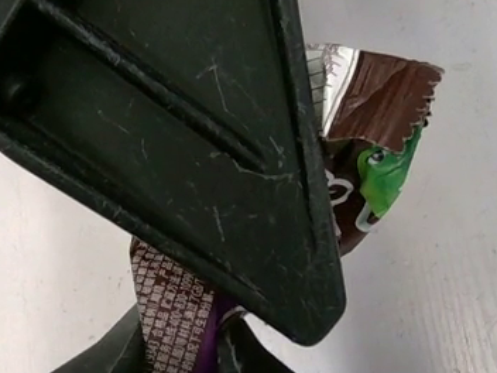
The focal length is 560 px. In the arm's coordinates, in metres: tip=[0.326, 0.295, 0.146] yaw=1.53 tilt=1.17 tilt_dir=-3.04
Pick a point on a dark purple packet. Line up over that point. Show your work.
Dark purple packet: at (170, 368)
Going straight down, the gripper lands at: (187, 311)
Error right in the image ≈ 0.009 m (measured in the arm's xy plane; from this camera angle, the point appears left of the landing spot)
Error up in the image ≈ -0.017 m
Image right, in the arm's axes = (cos(yaw), sin(yaw)) = (cos(1.53), sin(1.53)) = (0.041, 0.999)
Image up, in the arm's axes = (-sin(yaw), cos(yaw)) = (-0.999, 0.041)
Move = error right × image right + error up × image up = 0.009 × (0.041, 0.999) + (-0.017) × (-0.999, 0.041) = (0.017, 0.008) m
New position = tip + move = (0.326, 0.295) + (0.017, 0.008) = (0.343, 0.303) m
Length of the move = √(0.017² + 0.008²) = 0.019 m
Lined up before the move (within 0.02 m)? 0.019 < 0.02, so yes
